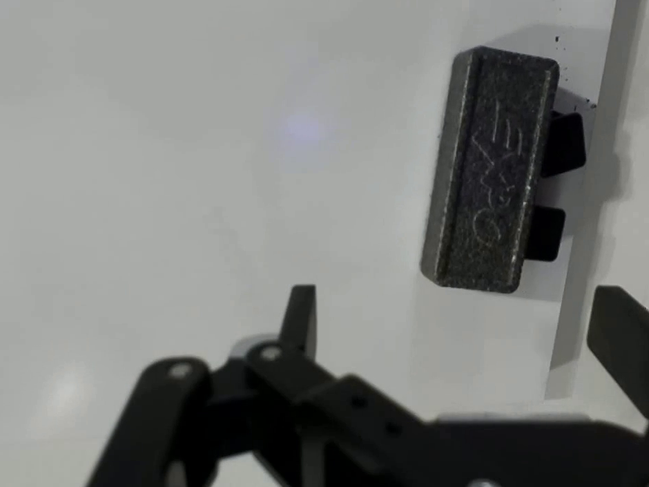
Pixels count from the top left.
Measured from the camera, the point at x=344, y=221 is 28.1 centimeters away.
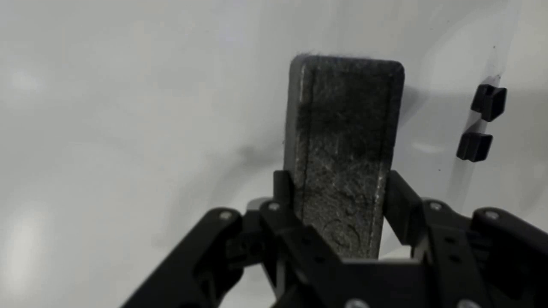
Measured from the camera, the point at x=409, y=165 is 34.0 centimeters away.
